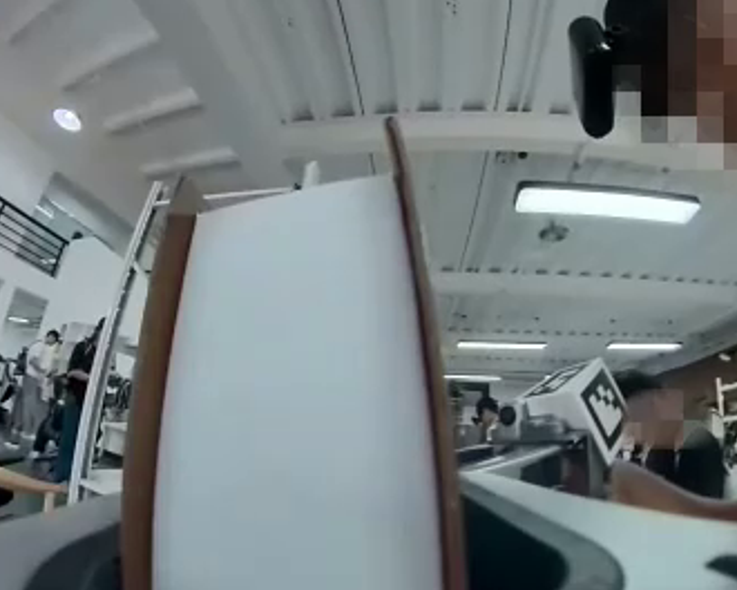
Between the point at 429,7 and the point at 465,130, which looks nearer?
the point at 429,7

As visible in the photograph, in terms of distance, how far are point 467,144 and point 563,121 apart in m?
0.549

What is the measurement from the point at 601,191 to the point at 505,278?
5.693 ft

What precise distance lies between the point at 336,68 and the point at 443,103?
1.949 ft

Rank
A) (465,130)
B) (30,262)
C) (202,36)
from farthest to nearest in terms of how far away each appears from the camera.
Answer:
(30,262) > (465,130) > (202,36)

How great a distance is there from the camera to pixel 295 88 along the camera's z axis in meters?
1.636

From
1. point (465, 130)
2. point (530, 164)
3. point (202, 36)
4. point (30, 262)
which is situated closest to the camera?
point (202, 36)

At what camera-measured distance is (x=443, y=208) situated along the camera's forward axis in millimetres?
2511

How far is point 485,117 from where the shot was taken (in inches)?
66.16

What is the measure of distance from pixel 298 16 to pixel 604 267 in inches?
130.44

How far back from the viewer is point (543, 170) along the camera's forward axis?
2024mm

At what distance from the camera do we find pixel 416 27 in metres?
1.301

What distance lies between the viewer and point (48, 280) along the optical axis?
4698 millimetres

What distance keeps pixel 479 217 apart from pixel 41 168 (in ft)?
24.100

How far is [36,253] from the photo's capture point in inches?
180.16

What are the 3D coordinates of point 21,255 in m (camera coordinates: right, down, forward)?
(-6.193, -0.764, 4.245)

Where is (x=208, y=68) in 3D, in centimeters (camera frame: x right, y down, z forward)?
(-67.9, -101.5, 123.1)

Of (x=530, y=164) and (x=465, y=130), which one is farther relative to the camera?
(x=530, y=164)

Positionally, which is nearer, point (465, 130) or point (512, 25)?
point (512, 25)

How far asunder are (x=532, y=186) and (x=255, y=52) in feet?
5.193

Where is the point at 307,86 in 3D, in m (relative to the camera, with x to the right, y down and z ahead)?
(-0.306, -1.122, 1.624)

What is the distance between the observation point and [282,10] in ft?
4.003

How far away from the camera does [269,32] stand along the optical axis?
1318mm
